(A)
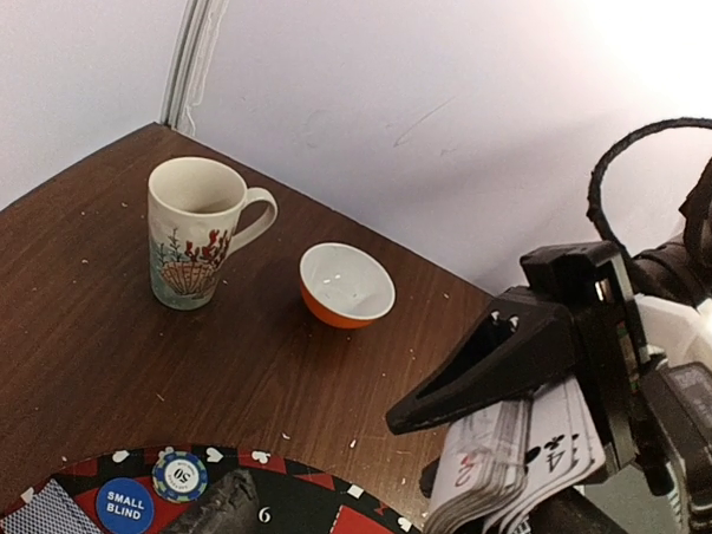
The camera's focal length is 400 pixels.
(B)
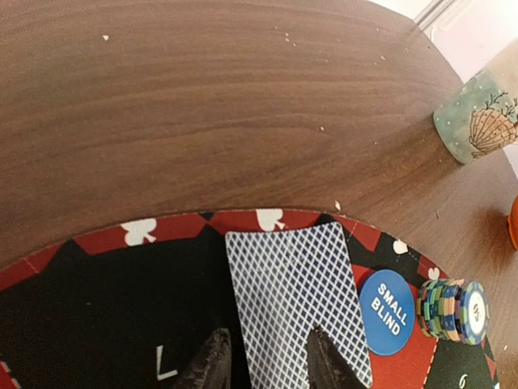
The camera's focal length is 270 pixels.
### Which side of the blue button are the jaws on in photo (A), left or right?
right

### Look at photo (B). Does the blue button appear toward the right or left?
right

